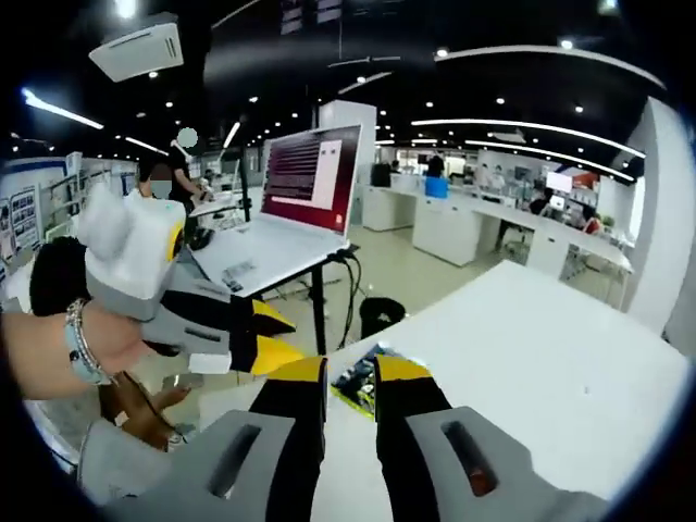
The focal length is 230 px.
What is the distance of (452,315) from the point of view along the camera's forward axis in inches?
20.86

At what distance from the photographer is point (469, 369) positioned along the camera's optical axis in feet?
1.20

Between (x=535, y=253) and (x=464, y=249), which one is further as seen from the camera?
(x=464, y=249)

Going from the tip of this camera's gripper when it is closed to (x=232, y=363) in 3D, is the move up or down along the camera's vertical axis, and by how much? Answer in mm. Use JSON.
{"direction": "down", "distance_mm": 22}

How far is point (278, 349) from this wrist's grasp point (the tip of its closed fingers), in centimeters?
8.0

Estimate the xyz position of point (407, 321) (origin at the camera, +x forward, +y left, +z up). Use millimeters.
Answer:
(520, -135, -155)

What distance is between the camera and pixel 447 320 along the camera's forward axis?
1.695 feet

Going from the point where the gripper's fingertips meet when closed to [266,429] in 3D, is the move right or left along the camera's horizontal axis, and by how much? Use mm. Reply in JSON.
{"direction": "left", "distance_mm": 35}

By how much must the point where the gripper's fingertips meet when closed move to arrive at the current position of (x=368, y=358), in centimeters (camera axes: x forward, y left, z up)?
(28.0, -2.3, -14.0)

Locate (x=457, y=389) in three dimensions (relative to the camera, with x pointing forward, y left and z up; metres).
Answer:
(0.323, -0.188, -0.235)

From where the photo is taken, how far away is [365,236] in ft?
11.59

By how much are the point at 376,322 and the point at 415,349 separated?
91.5cm

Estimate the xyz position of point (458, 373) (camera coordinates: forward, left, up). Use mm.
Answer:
(358, -203, -221)

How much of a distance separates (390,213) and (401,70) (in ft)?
7.78

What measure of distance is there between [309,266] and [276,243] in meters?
0.11

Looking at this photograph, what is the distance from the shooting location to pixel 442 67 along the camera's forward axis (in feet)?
7.51

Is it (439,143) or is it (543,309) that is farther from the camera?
(439,143)

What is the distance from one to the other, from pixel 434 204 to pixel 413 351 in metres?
2.52

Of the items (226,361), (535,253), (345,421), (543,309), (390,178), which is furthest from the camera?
(390,178)

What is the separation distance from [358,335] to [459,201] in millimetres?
2157

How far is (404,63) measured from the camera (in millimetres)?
2365

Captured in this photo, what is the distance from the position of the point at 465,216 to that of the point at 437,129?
11.511 feet

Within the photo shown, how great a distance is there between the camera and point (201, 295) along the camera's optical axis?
0.533 ft

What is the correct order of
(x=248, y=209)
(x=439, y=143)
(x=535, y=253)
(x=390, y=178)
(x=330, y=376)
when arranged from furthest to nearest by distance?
(x=439, y=143), (x=390, y=178), (x=535, y=253), (x=248, y=209), (x=330, y=376)

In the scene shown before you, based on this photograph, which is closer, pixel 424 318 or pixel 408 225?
pixel 424 318

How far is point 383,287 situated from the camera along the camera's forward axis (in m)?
2.13

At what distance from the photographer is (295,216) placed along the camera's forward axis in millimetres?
533
